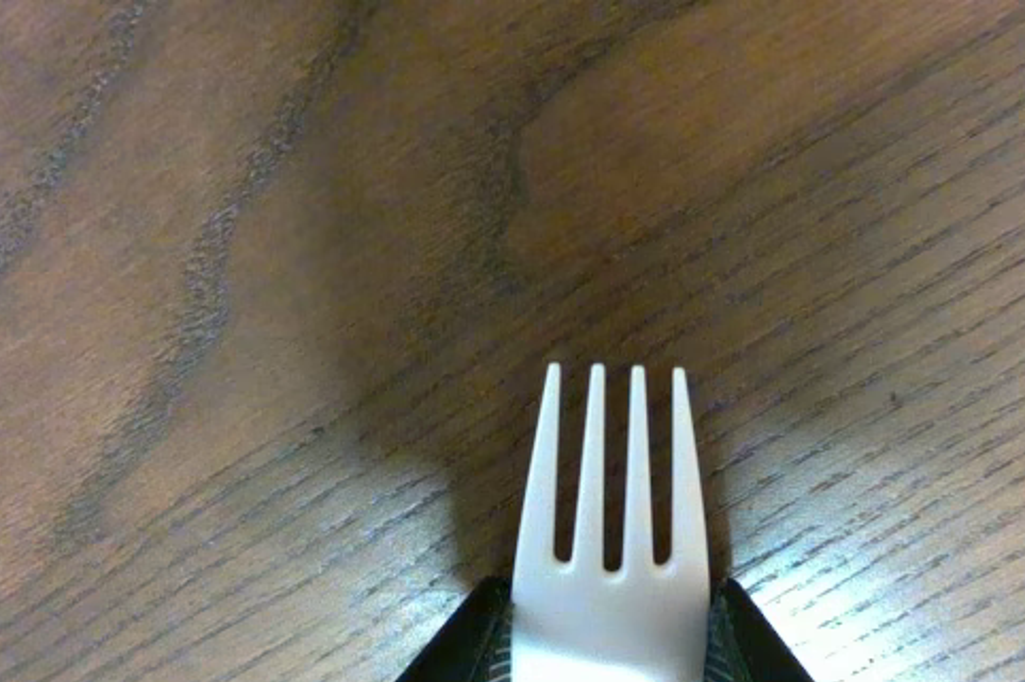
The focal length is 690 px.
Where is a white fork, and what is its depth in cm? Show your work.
Position in the image: (607, 627)
Edges: (515, 564), (707, 564)
Apparent size = 707 - 515 = 192 px
True size ≈ 2.5 cm
Distance = focal length * true size / apparent size = 690 * 2.5 / 192 = 9.0 cm
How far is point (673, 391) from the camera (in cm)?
8.6
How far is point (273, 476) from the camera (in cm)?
9.1
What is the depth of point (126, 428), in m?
0.090
